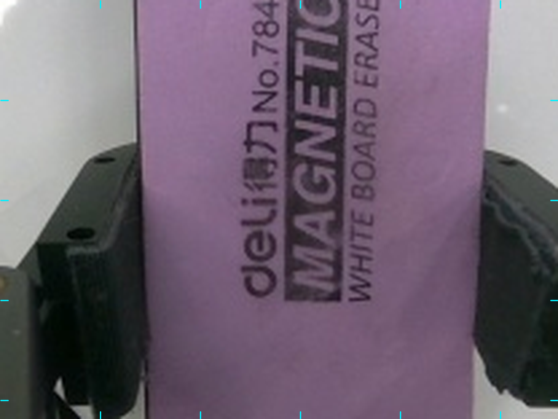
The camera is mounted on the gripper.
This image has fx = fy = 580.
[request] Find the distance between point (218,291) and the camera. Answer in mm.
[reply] 99
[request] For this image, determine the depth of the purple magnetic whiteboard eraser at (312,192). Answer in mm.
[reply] 100
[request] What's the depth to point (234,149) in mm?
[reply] 99
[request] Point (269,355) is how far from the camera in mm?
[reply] 100
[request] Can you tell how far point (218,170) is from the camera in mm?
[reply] 99
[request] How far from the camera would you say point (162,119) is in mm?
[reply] 98
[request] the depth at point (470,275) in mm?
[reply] 101
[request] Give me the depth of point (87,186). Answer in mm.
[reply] 95
